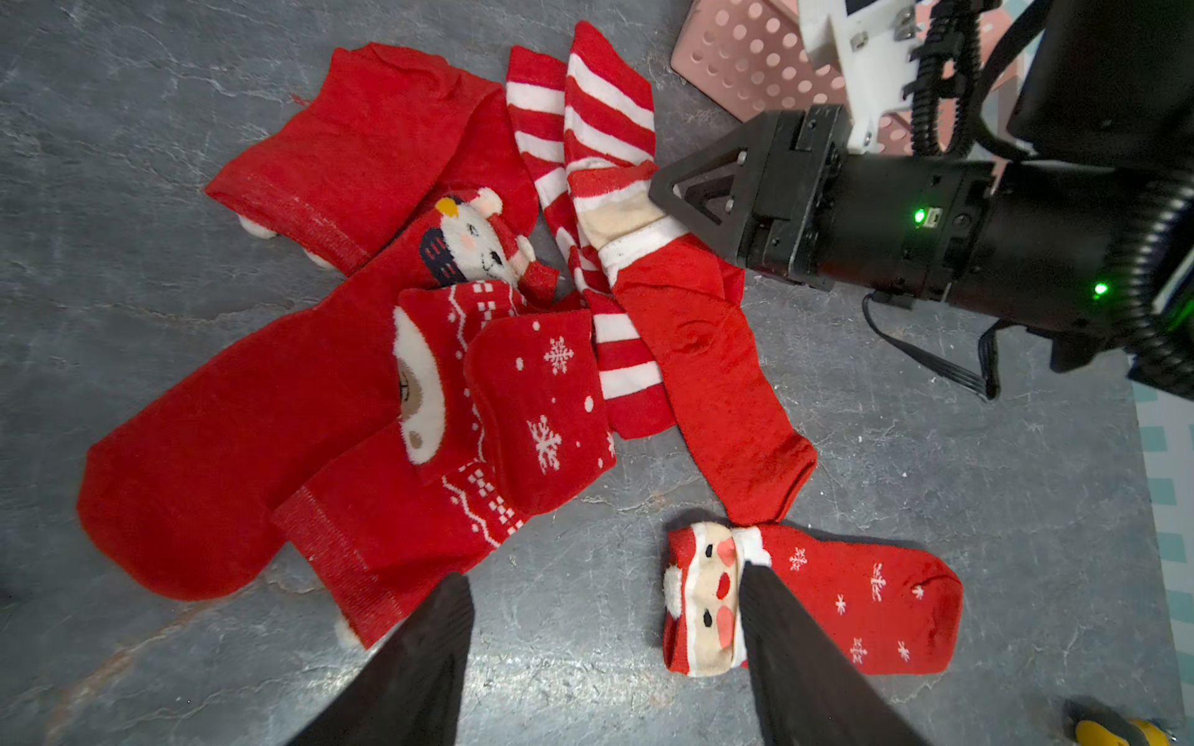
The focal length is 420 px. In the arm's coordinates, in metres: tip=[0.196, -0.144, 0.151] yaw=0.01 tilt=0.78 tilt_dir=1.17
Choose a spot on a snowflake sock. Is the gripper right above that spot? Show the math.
Snowflake sock: at (528, 361)
Spot straight below the gripper: (508, 526)
Error right in the picture ≈ -0.001 m
Error up in the picture ≈ 0.071 m
Picture right, in the arm's axes = (cos(yaw), sin(yaw)) = (cos(0.01), sin(0.01)) = (1.000, 0.010)
Picture up, in the arm's axes = (-sin(yaw), cos(yaw)) = (-0.010, 1.000)
Move = error right × picture right + error up × picture up = -0.001 × (1.000, 0.010) + 0.071 × (-0.010, 1.000) = (-0.002, 0.071) m
Goal = tip + move = (0.196, -0.144) + (-0.002, 0.071) = (0.194, -0.073) m
Length of the move = √((-0.002)² + 0.071²) = 0.071 m
Lined up (within 0.02 m)? 0.071 ≥ 0.02, so no
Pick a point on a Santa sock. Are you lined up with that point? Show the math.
Santa sock: at (756, 459)
Spot straight below the gripper: (508, 526)
Error right in the picture ≈ 0.167 m
Error up in the picture ≈ 0.031 m
Picture right, in the arm's axes = (cos(yaw), sin(yaw)) = (cos(0.01), sin(0.01)) = (1.000, 0.010)
Picture up, in the arm's axes = (-sin(yaw), cos(yaw)) = (-0.010, 1.000)
Move = error right × picture right + error up × picture up = 0.167 × (1.000, 0.010) + 0.031 × (-0.010, 1.000) = (0.167, 0.033) m
Goal = tip + move = (0.196, -0.144) + (0.167, 0.033) = (0.363, -0.111) m
Length of the move = √(0.167² + 0.033²) = 0.170 m
Lined up (within 0.02 m)? 0.170 ≥ 0.02, so no
